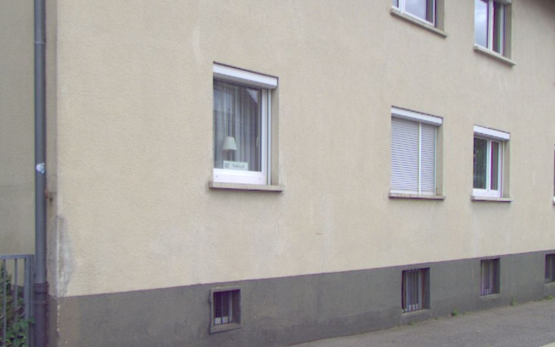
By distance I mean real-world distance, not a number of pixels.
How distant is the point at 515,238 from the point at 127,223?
391 inches

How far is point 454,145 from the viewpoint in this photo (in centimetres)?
1192

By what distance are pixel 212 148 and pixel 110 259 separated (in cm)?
206

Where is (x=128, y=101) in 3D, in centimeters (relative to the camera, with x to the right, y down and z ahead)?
(-155, -72, 642)

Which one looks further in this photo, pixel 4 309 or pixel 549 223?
pixel 549 223

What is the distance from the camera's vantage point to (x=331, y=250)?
9.02m

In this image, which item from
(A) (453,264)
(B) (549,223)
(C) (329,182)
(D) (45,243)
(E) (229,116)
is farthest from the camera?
(B) (549,223)

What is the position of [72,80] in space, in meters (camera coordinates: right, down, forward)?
(-1.99, -0.87, 5.92)

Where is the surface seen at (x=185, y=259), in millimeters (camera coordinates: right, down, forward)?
(-1046, 931, 6905)

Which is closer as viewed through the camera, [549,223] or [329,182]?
[329,182]

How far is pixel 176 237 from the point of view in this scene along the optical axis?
22.3 ft

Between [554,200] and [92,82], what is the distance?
42.6ft

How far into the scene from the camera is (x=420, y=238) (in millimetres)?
10950

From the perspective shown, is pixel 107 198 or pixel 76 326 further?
pixel 107 198

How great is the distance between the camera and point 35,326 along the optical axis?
19.0 ft

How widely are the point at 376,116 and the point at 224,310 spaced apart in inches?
157

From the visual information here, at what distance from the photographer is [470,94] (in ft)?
40.9

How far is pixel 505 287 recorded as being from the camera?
13515 mm

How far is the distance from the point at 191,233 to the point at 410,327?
15.2ft

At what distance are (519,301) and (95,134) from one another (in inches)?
435

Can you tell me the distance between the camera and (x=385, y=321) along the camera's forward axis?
32.7 ft

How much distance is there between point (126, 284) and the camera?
6.30 meters

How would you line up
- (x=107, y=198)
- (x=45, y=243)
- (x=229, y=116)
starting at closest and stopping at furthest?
(x=45, y=243) → (x=107, y=198) → (x=229, y=116)
